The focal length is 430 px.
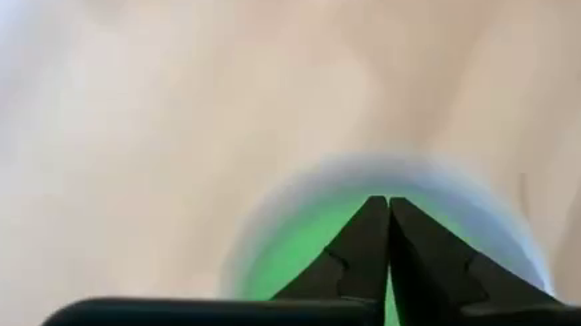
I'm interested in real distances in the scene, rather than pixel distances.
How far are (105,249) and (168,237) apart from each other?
0.040 m

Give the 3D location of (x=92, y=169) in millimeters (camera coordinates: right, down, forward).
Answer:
(-124, 4, 291)

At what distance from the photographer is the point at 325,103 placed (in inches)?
10.61

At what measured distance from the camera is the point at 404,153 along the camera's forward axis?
25.6cm

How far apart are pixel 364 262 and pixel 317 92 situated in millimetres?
211

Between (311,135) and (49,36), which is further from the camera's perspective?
(49,36)

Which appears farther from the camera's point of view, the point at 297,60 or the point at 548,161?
the point at 297,60

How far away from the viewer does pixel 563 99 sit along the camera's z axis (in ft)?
0.794

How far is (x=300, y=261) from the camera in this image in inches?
10.14

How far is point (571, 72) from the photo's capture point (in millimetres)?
243

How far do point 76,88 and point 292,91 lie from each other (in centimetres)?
14.5

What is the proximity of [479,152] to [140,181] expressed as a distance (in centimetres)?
21.0

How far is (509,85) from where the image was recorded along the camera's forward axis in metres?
0.249

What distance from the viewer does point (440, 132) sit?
254 millimetres

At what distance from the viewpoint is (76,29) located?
0.309 meters

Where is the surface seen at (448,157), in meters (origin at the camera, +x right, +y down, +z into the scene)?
(0.095, -0.003, 0.251)

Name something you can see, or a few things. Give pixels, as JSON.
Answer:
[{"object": "green bowl", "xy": [316, 245]}]
